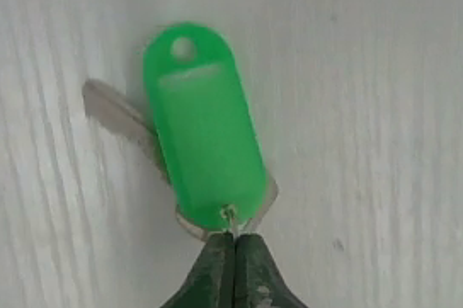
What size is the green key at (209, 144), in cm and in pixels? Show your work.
True span ≈ 4.9 cm
Opposite edges: (174, 26), (233, 225)
Span in pixels = √((233 − 174)² + (225 − 26)²) = 208 px
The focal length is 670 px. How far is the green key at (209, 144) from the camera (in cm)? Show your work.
Depth = focal length × true span / span in pixels = 670 × 4.9 / 208 = 15.8 cm
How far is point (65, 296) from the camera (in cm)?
16.9
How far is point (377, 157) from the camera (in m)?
0.168
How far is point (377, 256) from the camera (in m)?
0.174
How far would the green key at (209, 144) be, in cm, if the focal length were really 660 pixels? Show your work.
Depth = focal length × true span / span in pixels = 660 × 4.9 / 208 = 15.5 cm
